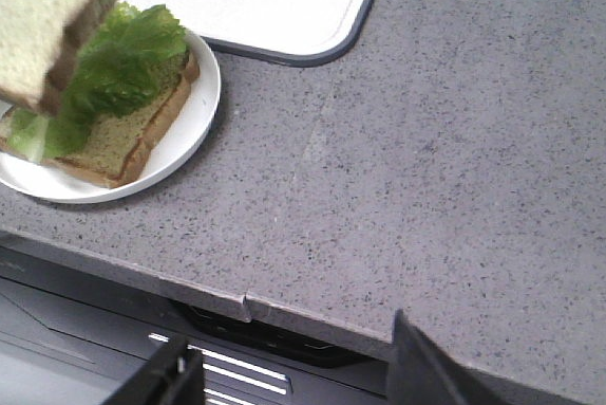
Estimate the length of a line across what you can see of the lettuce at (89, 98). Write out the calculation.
Real span ~ 14.8 cm
Edges: (31, 160), (170, 15)
Span in the image = sqrt((170 - 31)**2 + (160 - 15)**2) = 201 px
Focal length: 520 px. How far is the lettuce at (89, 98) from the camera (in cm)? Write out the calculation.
Distance from the camera = focal length * real span / span in the image = 520 * 14.8 / 201 = 38.3 cm
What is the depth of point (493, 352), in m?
0.29
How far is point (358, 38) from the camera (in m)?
0.43
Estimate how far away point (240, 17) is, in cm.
44.2
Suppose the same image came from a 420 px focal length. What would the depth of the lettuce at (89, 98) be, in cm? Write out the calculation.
Distance from the camera = focal length * real span / span in the image = 420 * 14.8 / 201 = 30.9 cm
